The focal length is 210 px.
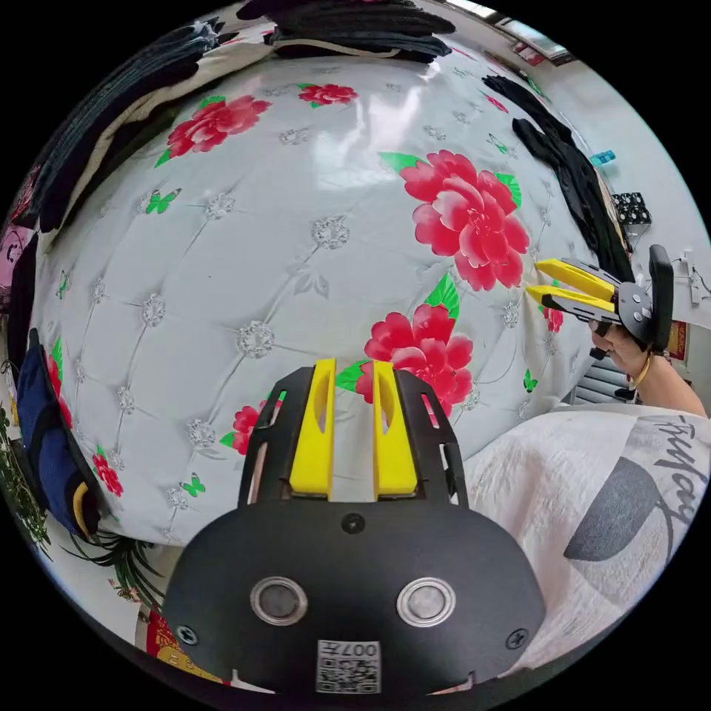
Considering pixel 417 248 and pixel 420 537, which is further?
pixel 417 248

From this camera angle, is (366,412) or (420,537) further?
(366,412)

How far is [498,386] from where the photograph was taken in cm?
21.1

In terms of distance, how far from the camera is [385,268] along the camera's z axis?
0.170 metres

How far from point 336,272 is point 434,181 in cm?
15.6

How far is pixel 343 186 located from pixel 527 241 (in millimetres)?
248

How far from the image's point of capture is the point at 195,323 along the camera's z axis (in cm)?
14.5

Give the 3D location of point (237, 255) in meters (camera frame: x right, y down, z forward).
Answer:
(-0.104, -0.089, 0.144)

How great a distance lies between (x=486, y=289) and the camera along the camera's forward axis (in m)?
0.192

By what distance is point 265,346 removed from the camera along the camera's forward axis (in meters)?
0.161

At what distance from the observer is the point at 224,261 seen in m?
0.142

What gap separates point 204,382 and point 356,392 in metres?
0.137

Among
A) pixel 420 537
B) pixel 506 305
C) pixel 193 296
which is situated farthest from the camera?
pixel 506 305

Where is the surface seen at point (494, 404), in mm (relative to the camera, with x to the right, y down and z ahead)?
(158, 49, 213)

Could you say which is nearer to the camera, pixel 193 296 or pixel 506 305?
pixel 193 296

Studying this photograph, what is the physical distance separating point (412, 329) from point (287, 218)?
0.485 feet

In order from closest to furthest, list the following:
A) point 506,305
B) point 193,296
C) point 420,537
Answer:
point 420,537 < point 193,296 < point 506,305

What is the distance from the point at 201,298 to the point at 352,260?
0.440ft

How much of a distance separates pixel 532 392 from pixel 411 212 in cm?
27.1

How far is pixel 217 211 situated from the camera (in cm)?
13.2

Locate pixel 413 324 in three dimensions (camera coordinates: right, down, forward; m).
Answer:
(0.048, -0.034, 0.182)

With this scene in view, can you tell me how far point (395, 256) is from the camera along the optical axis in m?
0.170

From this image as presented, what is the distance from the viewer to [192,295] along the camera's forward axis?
14.0 cm
